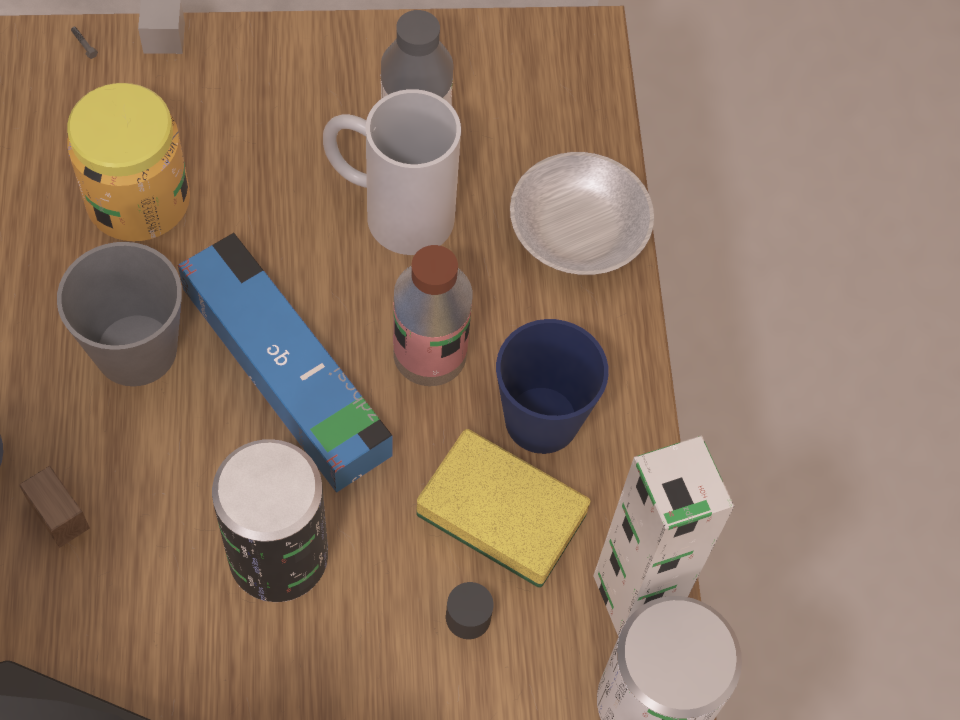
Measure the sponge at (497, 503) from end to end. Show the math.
Actual span ≈ 10.0 cm
Opposite edges: (438, 469), (567, 545)
Apparent span = √((567 − 438)² + (545 − 469)²) = 150 px
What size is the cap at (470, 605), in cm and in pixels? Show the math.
Actual span ≈ 3.6 cm
Opposite edges: (470, 582), (470, 638)
Apparent span = 638 − 582 = 56 px
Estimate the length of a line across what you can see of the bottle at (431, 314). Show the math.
Actual span ≈ 5.1 cm
Opposite edges: (393, 313), (470, 317)
Apparent span = √((470 − 393)² + (317 − 313)²) = 77 px
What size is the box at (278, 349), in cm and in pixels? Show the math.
Actual span ≈ 19.8 cm
Opposite edges: (203, 250), (369, 470)
Apparent span = √((369 − 203)² + (470 − 250)²) = 276 px
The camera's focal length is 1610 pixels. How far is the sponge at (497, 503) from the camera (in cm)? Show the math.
Distance from the camera = focal length × actual span / apparent span = 1610 × 10.0 / 150 = 107.3 cm
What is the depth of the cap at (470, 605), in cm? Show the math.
Distance from the camera = focal length × actual span / apparent span = 1610 × 3.6 / 56 = 103.5 cm
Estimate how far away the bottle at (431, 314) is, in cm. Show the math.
Distance from the camera = focal length × actual span / apparent span = 1610 × 5.1 / 77 = 106.6 cm
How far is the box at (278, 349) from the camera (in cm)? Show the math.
Distance from the camera = focal length × actual span / apparent span = 1610 × 19.8 / 276 = 115.5 cm
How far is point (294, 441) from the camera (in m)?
1.116
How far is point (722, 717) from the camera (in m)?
1.795
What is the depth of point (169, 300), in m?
1.112
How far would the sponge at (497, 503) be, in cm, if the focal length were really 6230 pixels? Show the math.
Distance from the camera = focal length × actual span / apparent span = 6230 × 10.0 / 150 = 415.3 cm
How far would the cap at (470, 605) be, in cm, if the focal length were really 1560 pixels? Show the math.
Distance from the camera = focal length × actual span / apparent span = 1560 × 3.6 / 56 = 100.3 cm
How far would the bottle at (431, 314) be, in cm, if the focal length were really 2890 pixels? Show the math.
Distance from the camera = focal length × actual span / apparent span = 2890 × 5.1 / 77 = 191.4 cm
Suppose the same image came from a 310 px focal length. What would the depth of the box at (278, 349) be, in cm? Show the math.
Distance from the camera = focal length × actual span / apparent span = 310 × 19.8 / 276 = 22.2 cm
